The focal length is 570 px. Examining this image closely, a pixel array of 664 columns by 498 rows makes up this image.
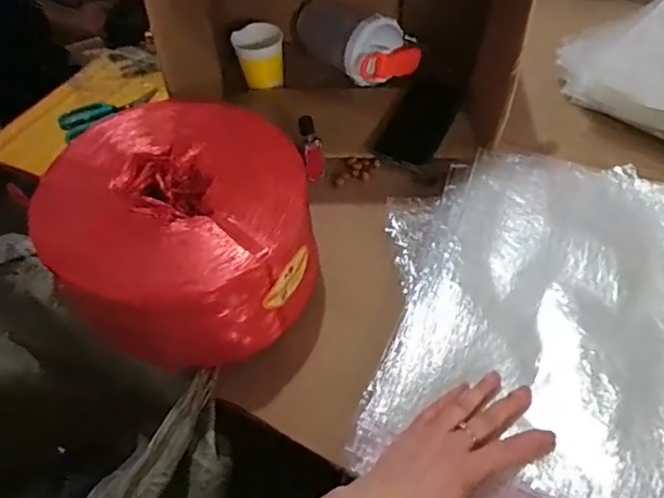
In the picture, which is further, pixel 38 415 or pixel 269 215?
pixel 38 415

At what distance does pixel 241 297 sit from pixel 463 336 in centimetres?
21.3

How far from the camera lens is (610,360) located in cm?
51.3

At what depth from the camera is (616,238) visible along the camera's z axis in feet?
1.94

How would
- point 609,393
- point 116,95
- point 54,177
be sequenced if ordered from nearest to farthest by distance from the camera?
point 609,393 < point 54,177 < point 116,95

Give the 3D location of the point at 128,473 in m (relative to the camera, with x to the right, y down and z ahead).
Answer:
(-0.183, 0.202, 0.508)

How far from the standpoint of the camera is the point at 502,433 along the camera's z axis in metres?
0.48

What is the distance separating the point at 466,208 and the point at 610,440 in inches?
10.77

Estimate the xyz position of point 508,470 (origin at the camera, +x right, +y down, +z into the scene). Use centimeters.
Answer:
(14.4, 18.1, 46.3)

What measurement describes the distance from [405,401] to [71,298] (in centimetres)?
40.6

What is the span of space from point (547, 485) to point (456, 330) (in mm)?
153

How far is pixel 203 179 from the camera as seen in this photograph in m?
0.56

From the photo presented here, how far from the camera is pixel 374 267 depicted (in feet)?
2.25

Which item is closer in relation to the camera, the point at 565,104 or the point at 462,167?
the point at 462,167

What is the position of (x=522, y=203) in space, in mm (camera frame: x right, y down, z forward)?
(210, -51, 625)

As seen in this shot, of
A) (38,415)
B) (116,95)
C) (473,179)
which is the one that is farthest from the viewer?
(116,95)

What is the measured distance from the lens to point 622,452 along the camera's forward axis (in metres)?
0.46

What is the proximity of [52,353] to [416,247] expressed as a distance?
0.48 m

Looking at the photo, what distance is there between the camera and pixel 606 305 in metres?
0.55

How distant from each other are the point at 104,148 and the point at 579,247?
508 mm

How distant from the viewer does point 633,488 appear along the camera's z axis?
442 mm

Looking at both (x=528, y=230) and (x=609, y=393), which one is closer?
(x=609, y=393)

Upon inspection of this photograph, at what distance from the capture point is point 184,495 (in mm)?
519
